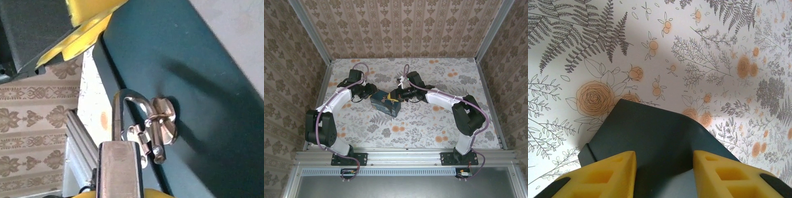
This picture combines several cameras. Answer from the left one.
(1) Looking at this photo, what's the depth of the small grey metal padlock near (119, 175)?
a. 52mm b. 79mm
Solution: b
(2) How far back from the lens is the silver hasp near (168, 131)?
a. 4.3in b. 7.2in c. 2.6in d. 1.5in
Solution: a
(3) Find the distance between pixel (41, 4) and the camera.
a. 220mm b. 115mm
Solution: b
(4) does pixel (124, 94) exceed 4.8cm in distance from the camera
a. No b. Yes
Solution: b
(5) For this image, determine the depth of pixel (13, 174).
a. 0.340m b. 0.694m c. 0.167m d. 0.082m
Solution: b
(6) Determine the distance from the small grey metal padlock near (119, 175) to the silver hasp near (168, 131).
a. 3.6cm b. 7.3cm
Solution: a
